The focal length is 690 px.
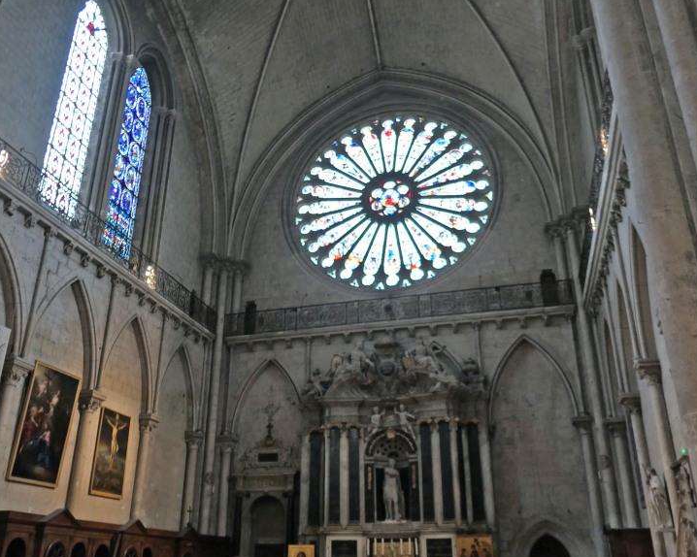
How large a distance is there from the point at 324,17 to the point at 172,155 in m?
4.99

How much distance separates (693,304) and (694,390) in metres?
0.70

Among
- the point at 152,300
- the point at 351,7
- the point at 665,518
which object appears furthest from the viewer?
the point at 351,7

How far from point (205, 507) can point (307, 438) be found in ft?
7.98

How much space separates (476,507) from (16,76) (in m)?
10.6

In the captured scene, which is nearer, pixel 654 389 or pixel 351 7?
pixel 654 389

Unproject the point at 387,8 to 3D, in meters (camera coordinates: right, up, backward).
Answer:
(0.94, 6.47, -16.43)

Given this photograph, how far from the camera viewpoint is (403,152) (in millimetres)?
17141

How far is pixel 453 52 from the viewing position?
54.2 ft

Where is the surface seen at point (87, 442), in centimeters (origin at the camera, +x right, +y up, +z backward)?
(-409, -257, -1078)

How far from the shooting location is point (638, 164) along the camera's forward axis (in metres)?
6.17

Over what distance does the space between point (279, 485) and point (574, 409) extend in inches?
236

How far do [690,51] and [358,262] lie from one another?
1064 cm

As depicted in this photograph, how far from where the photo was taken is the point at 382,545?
1231 cm

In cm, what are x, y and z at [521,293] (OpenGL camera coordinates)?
(361, -31, -1427)

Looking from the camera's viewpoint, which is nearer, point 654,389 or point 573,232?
point 654,389

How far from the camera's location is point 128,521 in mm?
11161

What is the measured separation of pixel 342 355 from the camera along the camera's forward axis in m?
14.2

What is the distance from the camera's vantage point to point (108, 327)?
1157 centimetres

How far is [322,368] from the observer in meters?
14.6

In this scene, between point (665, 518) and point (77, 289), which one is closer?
point (665, 518)

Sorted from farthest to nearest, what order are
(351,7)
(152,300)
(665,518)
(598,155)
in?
(351,7), (152,300), (598,155), (665,518)

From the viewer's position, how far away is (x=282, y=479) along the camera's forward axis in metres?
13.8
